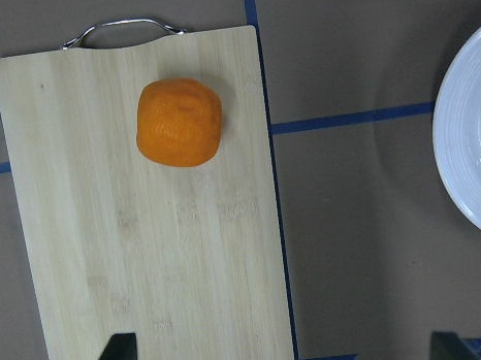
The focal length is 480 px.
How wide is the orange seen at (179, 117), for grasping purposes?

The orange seen at (179, 117) is approximately 2.6 in in width.

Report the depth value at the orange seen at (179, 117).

The orange seen at (179, 117) sits 14.3 in from the camera.

